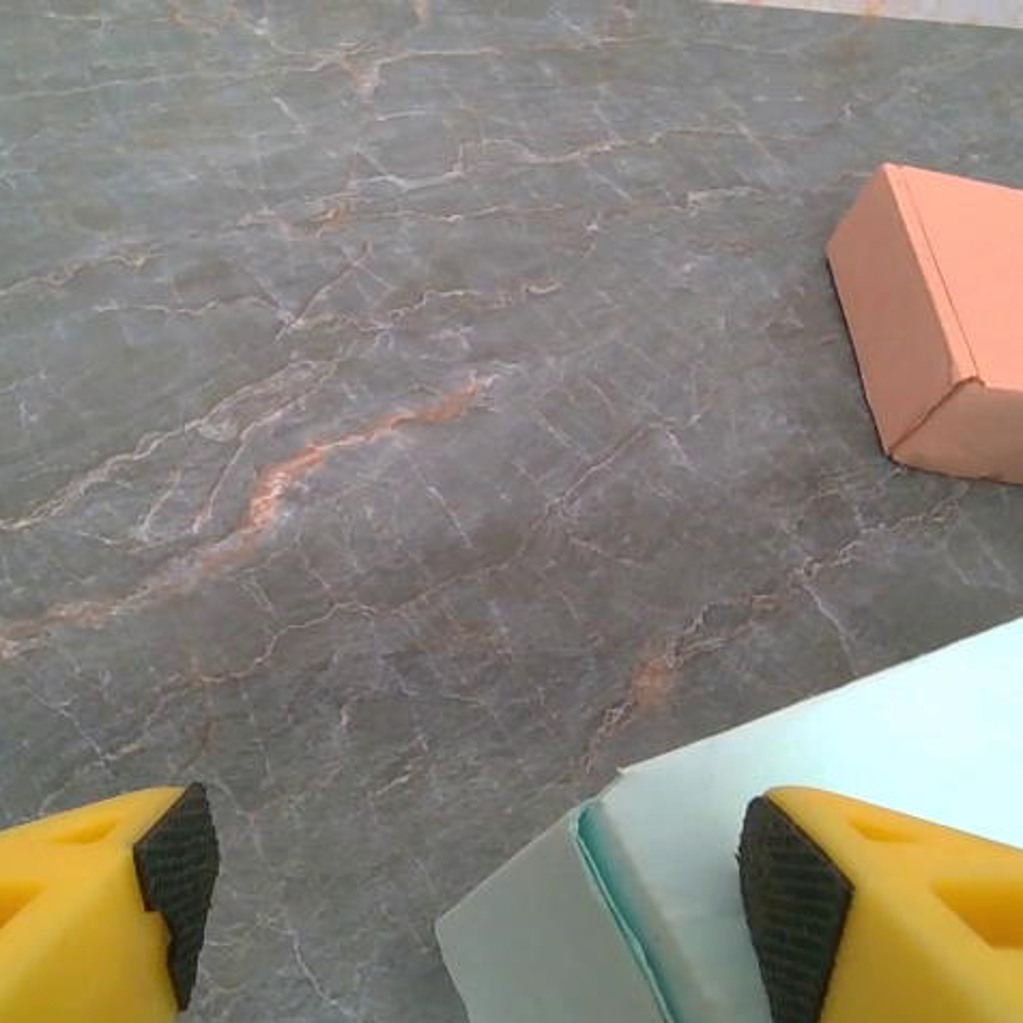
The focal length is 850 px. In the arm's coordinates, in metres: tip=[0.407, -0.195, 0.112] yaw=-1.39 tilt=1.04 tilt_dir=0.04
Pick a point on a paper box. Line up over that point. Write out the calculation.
Paper box: pixel (1015, 736)
Spot straight below the gripper: (370, 938)
Error right in the image ≈ 0.078 m
Error up in the image ≈ 0.016 m
Image right, in the arm's axes = (cos(yaw), sin(yaw)) = (cos(-1.39), sin(-1.39)) = (0.180, -0.984)
Image up, in the arm's axes = (-sin(yaw), cos(yaw)) = (0.984, 0.180)
Move = error right * image right + error up * image up = 0.078 * (0.180, -0.984) + 0.016 * (0.984, 0.180) = (0.030, -0.074) m
Target = tip + move = (0.407, -0.195) + (0.030, -0.074) = (0.437, -0.269) m
Length of the move = sqrt(0.030^2 + (-0.074)^2) = 0.080 m
Lined up to begin with (within 0.02 m)? 0.080 >= 0.02, so no
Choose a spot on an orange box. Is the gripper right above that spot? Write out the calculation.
Orange box: pixel (1004, 310)
Spot straight below the gripper: (370, 938)
Error right in the image ≈ 0.186 m
Error up in the image ≈ 0.179 m
Image right, in the arm's axes = (cos(yaw), sin(yaw)) = (cos(-1.39), sin(-1.39)) = (0.180, -0.984)
Image up, in the arm's axes = (-sin(yaw), cos(yaw)) = (0.984, 0.180)
Move = error right * image right + error up * image up = 0.186 * (0.180, -0.984) + 0.179 * (0.984, 0.180) = (0.210, -0.151) m
Target = tip + move = (0.407, -0.195) + (0.210, -0.151) = (0.617, -0.346) m
Length of the move = sqrt(0.210^2 + (-0.151)^2) = 0.259 m
Lined up (within 0.02 m)? 0.259 >= 0.02, so no
